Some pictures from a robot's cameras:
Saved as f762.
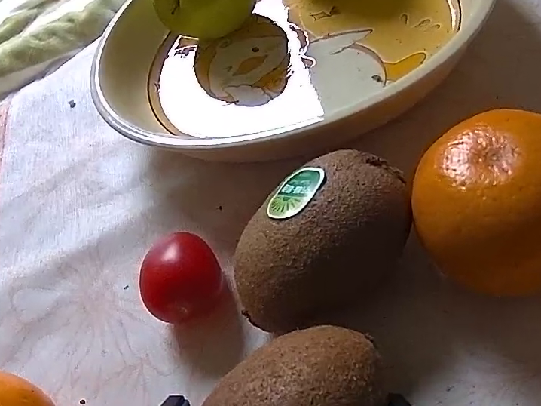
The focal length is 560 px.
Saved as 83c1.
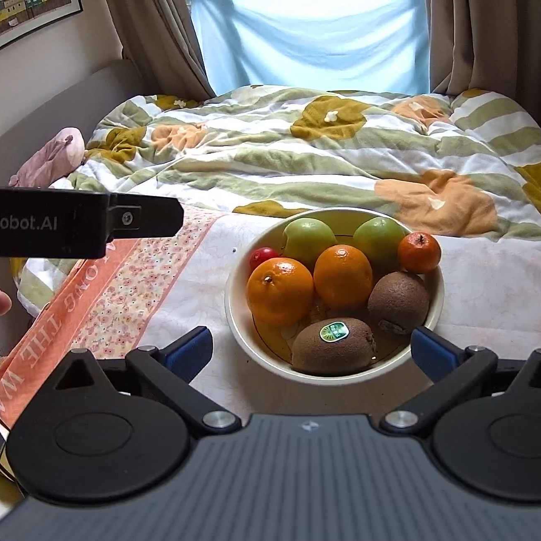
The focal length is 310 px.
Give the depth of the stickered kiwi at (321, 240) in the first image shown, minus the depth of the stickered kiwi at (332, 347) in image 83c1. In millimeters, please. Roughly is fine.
-60
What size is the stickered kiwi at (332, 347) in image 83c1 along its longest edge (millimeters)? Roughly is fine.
67
